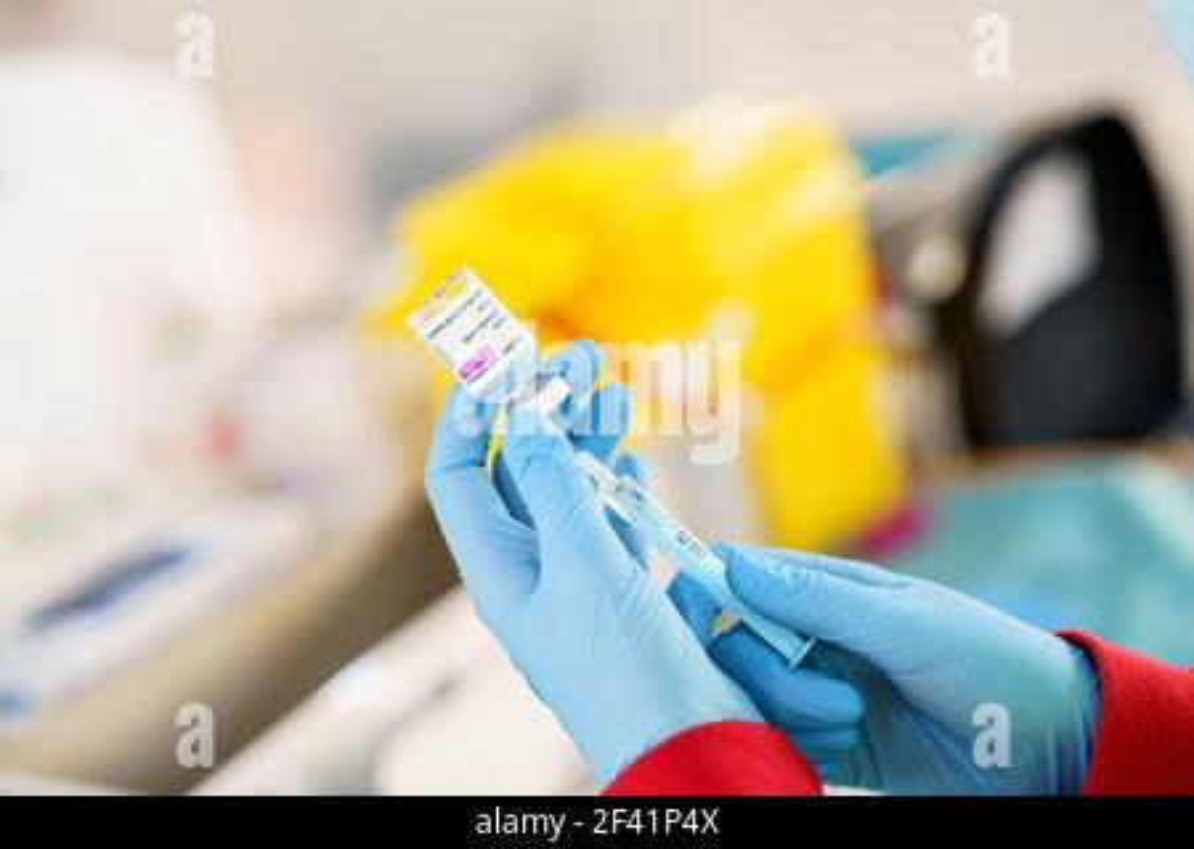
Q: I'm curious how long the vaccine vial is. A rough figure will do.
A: That's around 2 in.
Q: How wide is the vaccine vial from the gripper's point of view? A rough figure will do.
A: Around 1 in across.
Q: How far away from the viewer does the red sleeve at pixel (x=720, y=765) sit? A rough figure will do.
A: 22 in.
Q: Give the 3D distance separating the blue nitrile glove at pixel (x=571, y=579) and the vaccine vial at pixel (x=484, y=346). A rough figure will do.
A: Roughly 3 in in a straight line.
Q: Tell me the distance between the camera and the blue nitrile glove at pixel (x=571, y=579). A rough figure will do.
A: The depth is 22 in.
